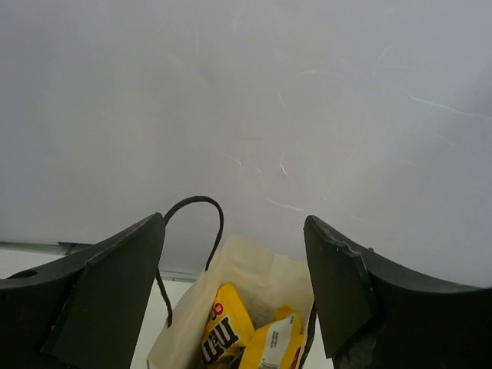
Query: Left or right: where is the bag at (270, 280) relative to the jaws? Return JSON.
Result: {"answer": "right"}
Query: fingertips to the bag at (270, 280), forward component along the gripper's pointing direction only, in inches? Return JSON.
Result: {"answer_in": 1.3}
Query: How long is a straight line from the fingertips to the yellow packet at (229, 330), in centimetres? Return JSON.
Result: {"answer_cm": 17.7}
